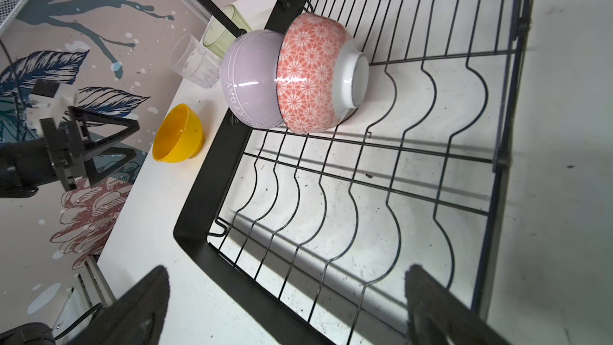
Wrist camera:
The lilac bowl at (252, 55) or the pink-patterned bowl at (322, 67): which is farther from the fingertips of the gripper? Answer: The lilac bowl
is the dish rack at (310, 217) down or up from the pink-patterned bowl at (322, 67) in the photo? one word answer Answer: Down
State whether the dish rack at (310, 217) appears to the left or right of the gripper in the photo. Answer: Right
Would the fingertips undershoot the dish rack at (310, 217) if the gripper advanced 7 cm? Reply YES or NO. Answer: YES
